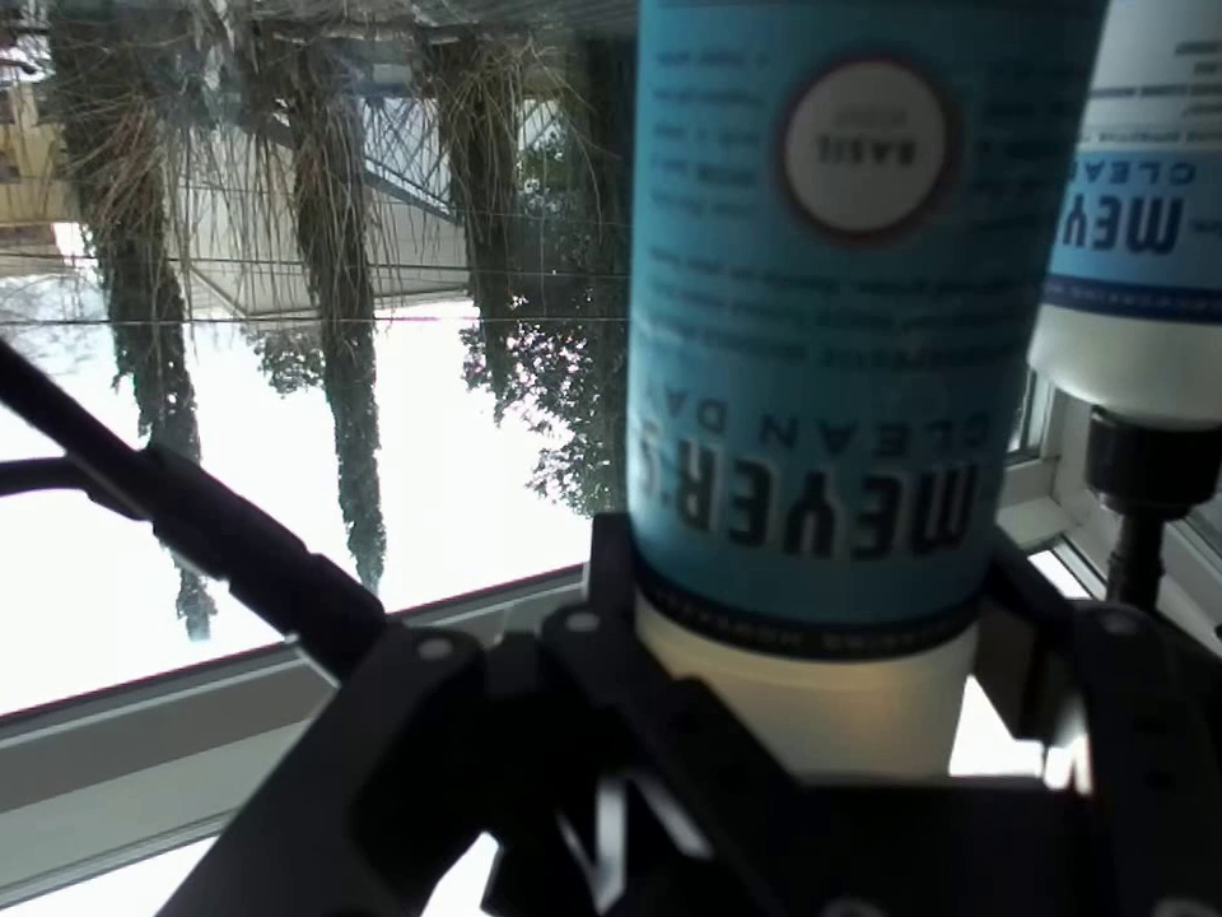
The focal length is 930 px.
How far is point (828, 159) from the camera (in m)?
0.103
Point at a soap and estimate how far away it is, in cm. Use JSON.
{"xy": [847, 307], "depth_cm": 10.9}
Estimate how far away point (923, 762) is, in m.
0.138
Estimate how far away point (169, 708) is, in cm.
39.9
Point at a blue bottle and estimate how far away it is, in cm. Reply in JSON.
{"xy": [1204, 242], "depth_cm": 16.8}
